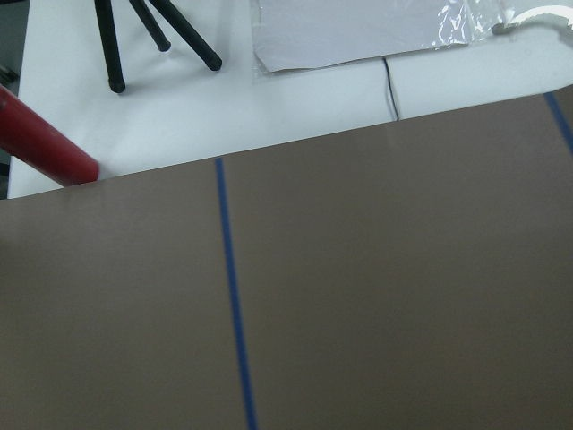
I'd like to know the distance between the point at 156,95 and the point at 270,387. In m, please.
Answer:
0.513m
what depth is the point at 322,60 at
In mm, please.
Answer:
673mm
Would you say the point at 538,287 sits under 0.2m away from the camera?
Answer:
no
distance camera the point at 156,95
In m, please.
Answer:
0.703m
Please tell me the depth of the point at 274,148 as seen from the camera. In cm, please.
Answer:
51.6cm
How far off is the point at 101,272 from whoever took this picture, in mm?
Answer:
497mm
